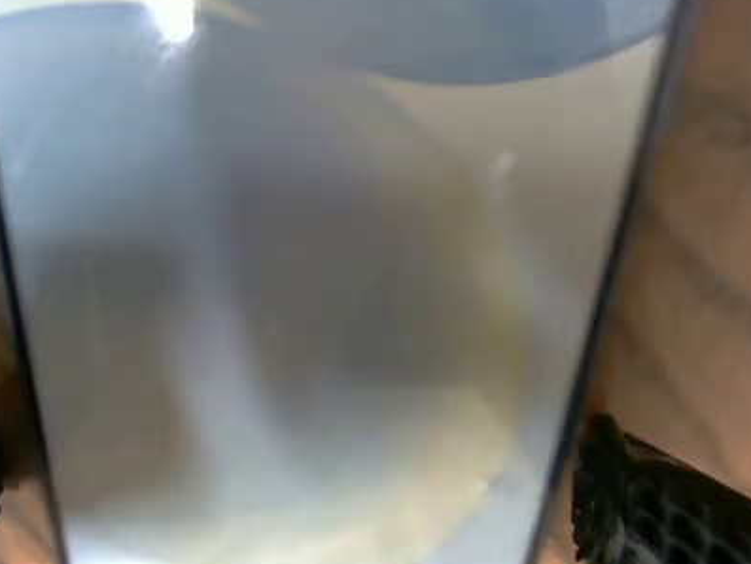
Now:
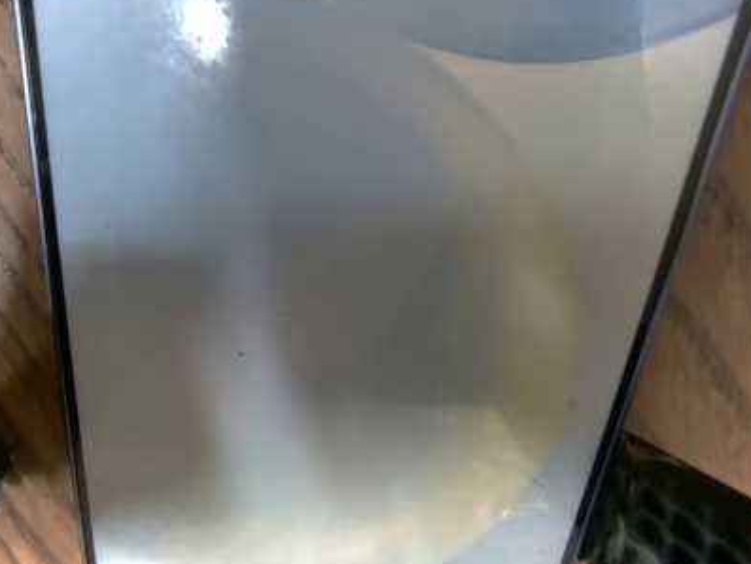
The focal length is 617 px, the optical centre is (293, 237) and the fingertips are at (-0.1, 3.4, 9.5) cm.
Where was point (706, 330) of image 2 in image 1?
[632, 328]
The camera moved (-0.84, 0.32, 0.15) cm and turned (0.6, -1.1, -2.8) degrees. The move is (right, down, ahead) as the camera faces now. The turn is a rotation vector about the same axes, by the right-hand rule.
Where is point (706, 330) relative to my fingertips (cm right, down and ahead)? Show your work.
Same point in image 1: (632, 328)
Lens distortion: small
With the camera's turn undone = (632, 328) rotated by (-0.6, 1.1, 2.8) degrees = (643, 353)
Parallax in x = 643 - 706 = -63 px
Pixels from centre = 643 - 293 = 350 px
Depth = (focal length * move right - pixels from centre * move ahead) / parallax = (617 * (-0.84) - 350 * 0.15) / (-63) = (-518.28 - 52.5) / (-63) = -570.78 / (-63) = 9.1 cm
Right of the camera = (x - centre x) * depth / focal length = (706 - 293) * 9.1 / 617 = 6.1 cm
Down from the camera = (y - centre y) * depth / focal length = (330 - 237) * 9.1 / 617 = 1.4 cm
From the fingertips = (right, down, depth) - fingertips = (6.1, 1.4, 9.1) - (-0.1, 3.4, 9.5) = (6.2, -2.0, -0.4) cm
If I closed now, would that point be between the fingertips? no
